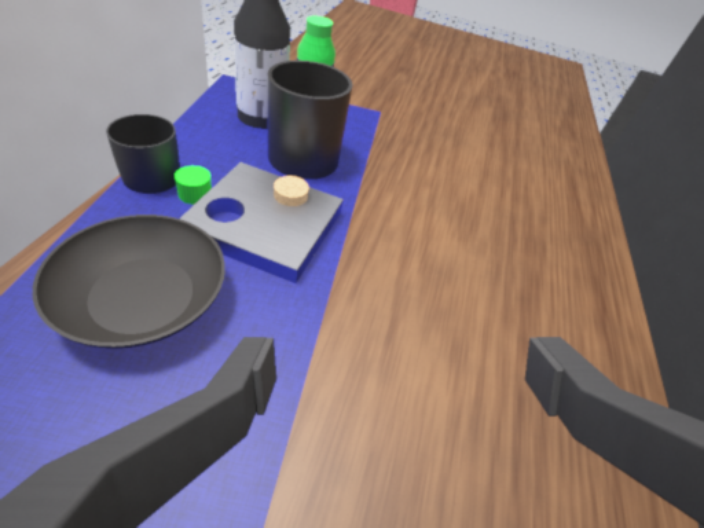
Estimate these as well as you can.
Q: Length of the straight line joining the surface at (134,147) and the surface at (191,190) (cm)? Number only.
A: 5.6
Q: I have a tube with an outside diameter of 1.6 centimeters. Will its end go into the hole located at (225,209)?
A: Yes.
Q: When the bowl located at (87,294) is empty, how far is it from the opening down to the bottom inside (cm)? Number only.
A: 2.5
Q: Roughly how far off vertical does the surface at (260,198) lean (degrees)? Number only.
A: 90
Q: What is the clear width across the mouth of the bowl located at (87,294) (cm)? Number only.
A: 11.5
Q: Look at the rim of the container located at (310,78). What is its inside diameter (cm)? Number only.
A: 7.5
